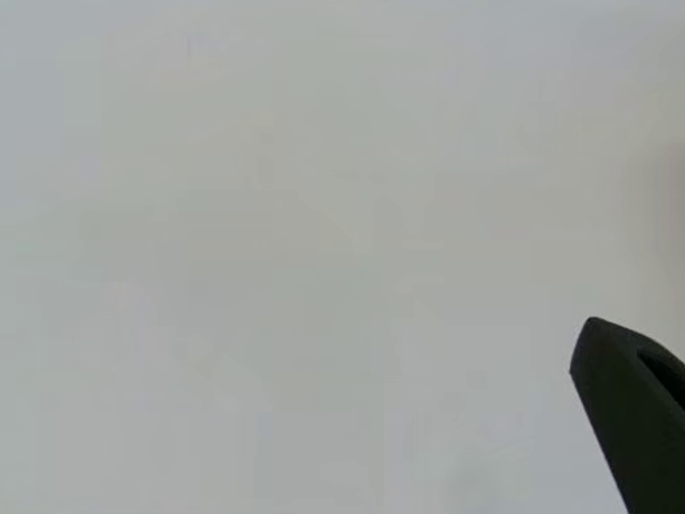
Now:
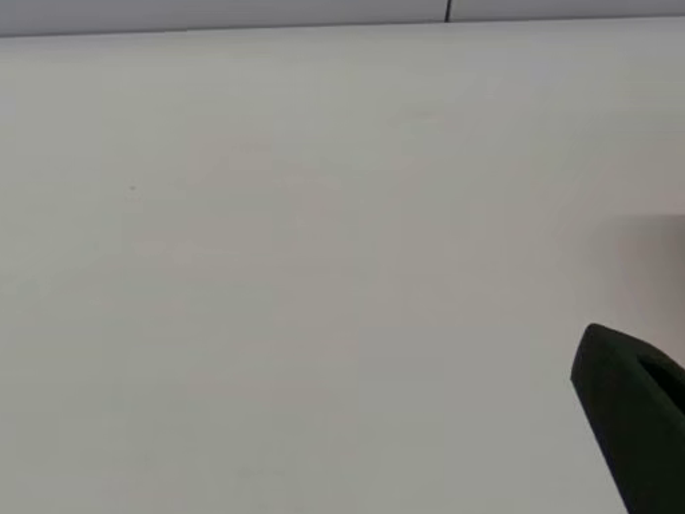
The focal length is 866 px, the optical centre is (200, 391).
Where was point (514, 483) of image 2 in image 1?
[531, 414]
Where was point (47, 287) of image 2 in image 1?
[91, 151]
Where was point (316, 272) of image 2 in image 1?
[365, 167]
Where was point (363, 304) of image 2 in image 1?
[409, 208]
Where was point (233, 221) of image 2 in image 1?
[287, 99]
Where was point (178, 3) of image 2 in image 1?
out of view
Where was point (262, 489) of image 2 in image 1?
[288, 391]
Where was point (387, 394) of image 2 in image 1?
[420, 307]
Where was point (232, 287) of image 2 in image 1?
[278, 173]
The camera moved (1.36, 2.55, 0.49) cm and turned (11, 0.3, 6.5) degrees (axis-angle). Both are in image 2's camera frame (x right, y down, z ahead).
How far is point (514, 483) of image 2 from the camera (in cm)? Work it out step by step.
In image 1: (531, 414)
Lens distortion: small
With the camera's turn undone = (531, 414) rotated by (-11, -0.3, -6.5) degrees = (542, 544)
Disparity in y = 544 - 483 = 61 px
Pixels from centre = 544 - 391 = 153 px
Depth = (focal length * move down - pixels from centre * move ahead) / disparity = (866 * 2.55 - 153 * 0.49) / 61 = (2208.3 - 74.97) / 61 = 2133.33 / 61 = 35.0 cm
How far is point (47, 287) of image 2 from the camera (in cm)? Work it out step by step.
In image 1: (91, 151)
Lens distortion: small
With the camera's turn undone = (91, 151) rotated by (-11, -0.3, -6.5) degrees = (74, 336)
Disparity in y = 336 - 287 = 49 px
Pixels from centre = 336 - 391 = -55 px
Depth = (focal length * move down - pixels from centre * move ahead) / disparity = (866 * 2.55 - (-55) * 0.49) / 49 = (2208.3 - (-26.95)) / 49 = 2235.25 / 49 = 45.6 cm
